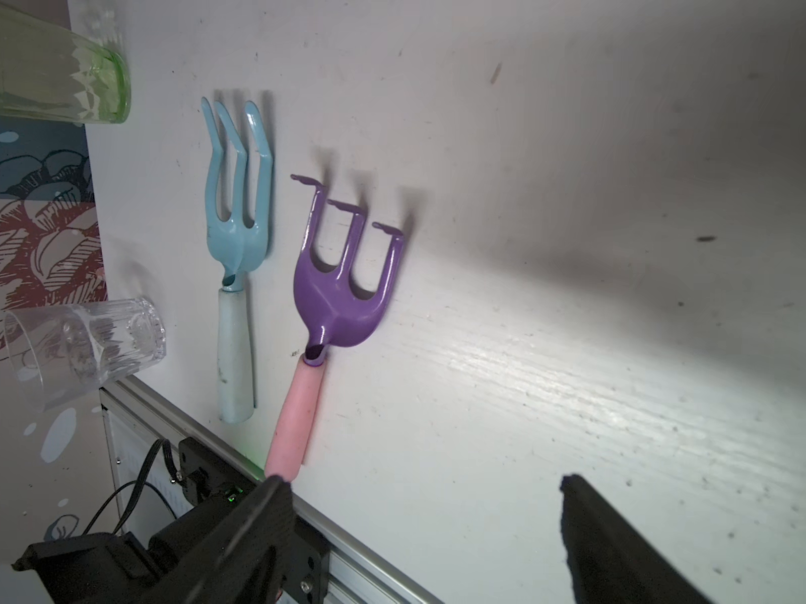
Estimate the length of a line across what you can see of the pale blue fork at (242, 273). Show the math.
Real span ~ 19.8 cm
Edge pixels: (237, 131), (248, 417)
Span in the image = sqrt((248 - 237)**2 + (417 - 131)**2) = 286 px
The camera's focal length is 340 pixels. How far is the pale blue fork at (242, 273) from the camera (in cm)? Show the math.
Depth = focal length * real span / span in the image = 340 * 19.8 / 286 = 23.5 cm
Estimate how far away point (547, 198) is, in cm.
14.6
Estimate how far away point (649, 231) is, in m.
0.131
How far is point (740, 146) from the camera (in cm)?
11.5
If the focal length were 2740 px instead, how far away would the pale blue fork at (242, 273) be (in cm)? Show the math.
Depth = focal length * real span / span in the image = 2740 * 19.8 / 286 = 189.7 cm
